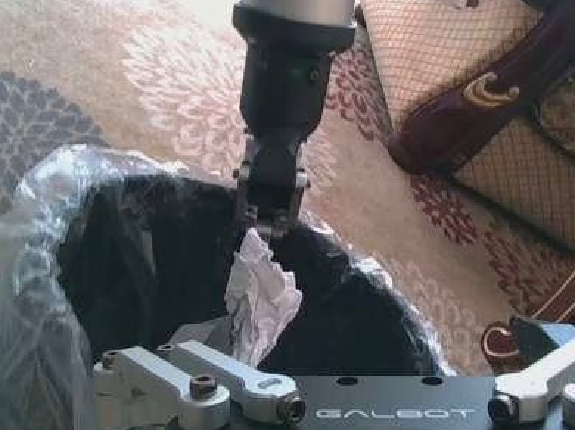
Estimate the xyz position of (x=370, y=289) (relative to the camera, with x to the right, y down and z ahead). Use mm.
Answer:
(51, 45, 352)

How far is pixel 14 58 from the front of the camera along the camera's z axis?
0.83 m

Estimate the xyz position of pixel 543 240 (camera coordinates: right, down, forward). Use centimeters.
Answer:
(74.8, 7.6, 162.2)

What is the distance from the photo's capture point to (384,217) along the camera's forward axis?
1162mm

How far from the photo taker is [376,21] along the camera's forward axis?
1.64 metres

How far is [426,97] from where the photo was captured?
126.2cm

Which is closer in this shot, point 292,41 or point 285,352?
point 292,41

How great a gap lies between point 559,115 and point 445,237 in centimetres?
37.5

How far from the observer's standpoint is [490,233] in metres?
1.44

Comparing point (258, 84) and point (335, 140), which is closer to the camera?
point (258, 84)

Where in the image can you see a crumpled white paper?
(261, 295)

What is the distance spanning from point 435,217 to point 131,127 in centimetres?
72.6

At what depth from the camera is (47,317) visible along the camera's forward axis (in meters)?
0.20

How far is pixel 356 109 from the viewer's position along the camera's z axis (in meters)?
1.42

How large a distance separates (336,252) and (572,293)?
29.50 inches

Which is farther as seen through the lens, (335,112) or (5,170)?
(335,112)

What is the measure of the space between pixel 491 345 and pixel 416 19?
0.85m

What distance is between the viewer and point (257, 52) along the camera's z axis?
30.5 cm
